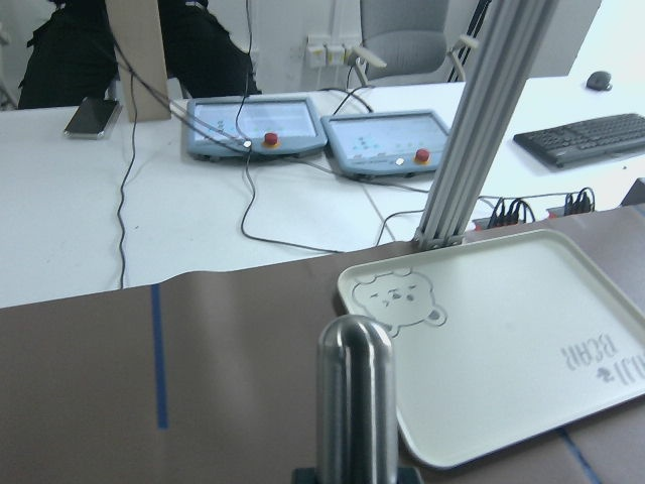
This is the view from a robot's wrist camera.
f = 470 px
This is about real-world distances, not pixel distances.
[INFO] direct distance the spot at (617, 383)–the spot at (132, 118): 1031 mm.
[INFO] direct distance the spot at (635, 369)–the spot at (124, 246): 763 mm.
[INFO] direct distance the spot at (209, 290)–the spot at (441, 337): 294 mm.
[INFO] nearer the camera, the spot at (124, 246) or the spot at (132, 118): The spot at (124, 246).
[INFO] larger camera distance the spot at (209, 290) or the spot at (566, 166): The spot at (566, 166).
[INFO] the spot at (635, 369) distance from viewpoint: 562 mm.
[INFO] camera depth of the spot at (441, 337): 572 mm.
